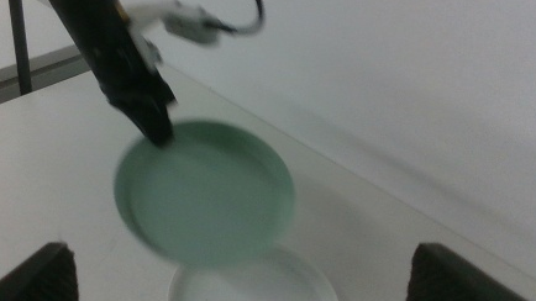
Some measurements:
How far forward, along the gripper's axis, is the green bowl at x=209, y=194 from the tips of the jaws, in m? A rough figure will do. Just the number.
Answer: 0.41
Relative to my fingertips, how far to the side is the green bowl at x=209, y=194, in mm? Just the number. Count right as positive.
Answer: -14
